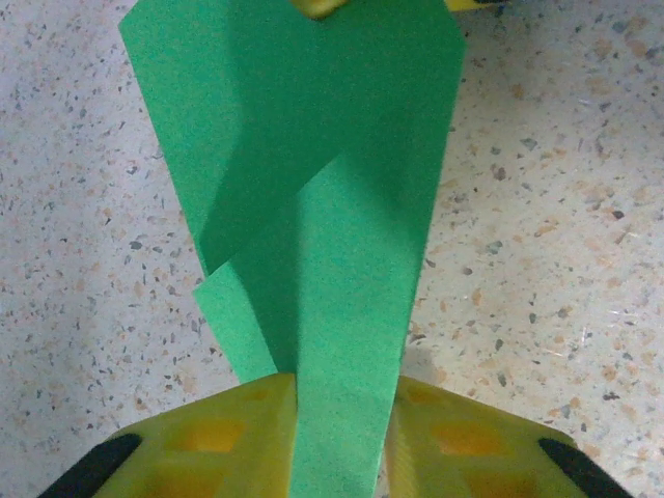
From the jaws, how far left or right is the green paper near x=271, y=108?
left: 1.9 cm
Looking at this photo, what's the depth of the green paper?
11.2 cm
